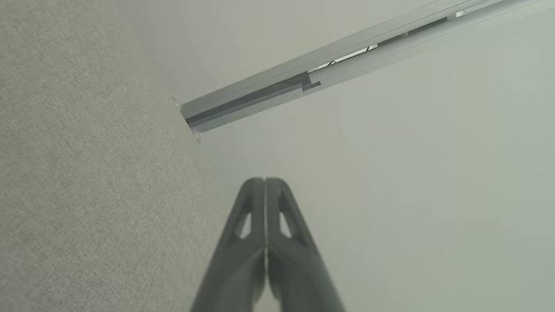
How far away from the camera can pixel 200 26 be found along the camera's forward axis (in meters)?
0.605

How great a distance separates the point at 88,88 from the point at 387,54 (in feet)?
1.569

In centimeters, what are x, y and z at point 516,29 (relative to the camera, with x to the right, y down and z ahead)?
(36.6, -19.4, 57.0)

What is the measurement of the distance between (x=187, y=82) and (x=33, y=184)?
0.494m

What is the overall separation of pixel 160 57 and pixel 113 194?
453 millimetres

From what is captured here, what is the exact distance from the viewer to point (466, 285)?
2.848 feet

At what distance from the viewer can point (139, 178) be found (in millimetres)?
276

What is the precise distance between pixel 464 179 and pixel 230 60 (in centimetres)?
48.8

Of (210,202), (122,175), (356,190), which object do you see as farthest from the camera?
(356,190)

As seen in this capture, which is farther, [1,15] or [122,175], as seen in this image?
[122,175]

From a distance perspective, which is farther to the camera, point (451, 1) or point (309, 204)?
point (309, 204)

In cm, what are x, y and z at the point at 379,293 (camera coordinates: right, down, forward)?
(23.7, 32.2, 90.8)

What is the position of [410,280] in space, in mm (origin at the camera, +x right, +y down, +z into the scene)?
(300, 281, 876)

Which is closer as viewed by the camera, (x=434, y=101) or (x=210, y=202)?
(x=210, y=202)

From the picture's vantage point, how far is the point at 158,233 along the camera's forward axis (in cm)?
27.6

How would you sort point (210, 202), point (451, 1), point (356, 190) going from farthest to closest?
1. point (356, 190)
2. point (451, 1)
3. point (210, 202)

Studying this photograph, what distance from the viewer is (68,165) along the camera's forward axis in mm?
214

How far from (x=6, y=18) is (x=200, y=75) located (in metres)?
0.452

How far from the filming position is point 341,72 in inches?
24.69

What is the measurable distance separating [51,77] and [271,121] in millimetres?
497

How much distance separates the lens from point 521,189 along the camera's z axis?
2.363ft

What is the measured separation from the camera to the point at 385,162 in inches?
28.48

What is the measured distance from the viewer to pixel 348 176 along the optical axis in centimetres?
74.7
